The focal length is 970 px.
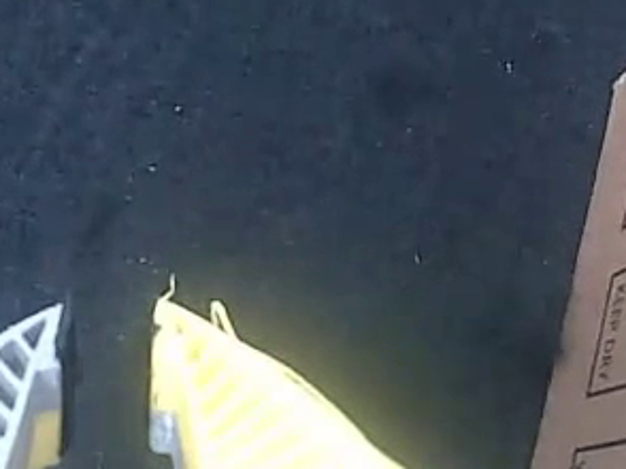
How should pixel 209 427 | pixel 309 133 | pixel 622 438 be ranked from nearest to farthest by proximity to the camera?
pixel 209 427 → pixel 622 438 → pixel 309 133

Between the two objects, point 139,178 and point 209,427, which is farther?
point 139,178

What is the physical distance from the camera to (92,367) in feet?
0.527

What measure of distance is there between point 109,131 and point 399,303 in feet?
0.203

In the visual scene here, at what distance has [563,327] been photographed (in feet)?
0.616

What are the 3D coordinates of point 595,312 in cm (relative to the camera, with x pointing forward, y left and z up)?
(17.8, -4.9, -1.3)

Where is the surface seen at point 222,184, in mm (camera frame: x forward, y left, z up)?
(178, 17, 9)

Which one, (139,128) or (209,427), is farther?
(139,128)

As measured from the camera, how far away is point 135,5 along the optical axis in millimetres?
184

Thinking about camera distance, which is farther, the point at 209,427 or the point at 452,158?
the point at 452,158

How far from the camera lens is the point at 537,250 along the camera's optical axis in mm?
192

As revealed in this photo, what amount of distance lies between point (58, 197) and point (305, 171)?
0.153ft

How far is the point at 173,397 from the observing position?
121mm

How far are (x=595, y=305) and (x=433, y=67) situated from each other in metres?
0.056

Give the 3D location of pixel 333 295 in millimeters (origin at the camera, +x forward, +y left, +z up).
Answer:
(177, -4, -11)

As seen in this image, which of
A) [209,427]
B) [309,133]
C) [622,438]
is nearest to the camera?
[209,427]

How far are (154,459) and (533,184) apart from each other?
0.091 metres

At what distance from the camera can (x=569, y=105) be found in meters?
0.205

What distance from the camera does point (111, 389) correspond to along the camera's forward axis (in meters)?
0.161

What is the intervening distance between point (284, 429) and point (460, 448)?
7.3cm

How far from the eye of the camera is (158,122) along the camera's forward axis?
0.178 meters

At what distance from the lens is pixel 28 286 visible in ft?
0.531
